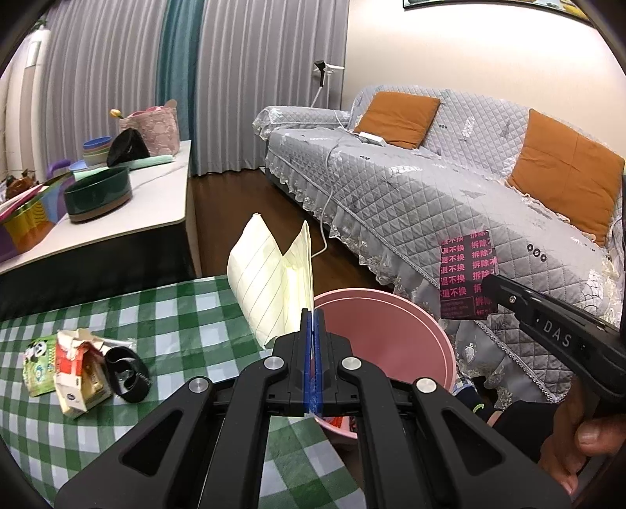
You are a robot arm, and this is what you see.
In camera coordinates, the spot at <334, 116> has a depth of 63 inches.
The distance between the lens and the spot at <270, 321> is 5 inches.
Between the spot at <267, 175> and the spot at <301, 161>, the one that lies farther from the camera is the spot at <267, 175>.
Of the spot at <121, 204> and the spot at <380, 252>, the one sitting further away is the spot at <380, 252>.
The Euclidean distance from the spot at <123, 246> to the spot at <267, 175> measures 61 inches.
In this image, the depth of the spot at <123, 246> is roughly 10 inches.
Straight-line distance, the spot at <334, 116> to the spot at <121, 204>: 66 inches.
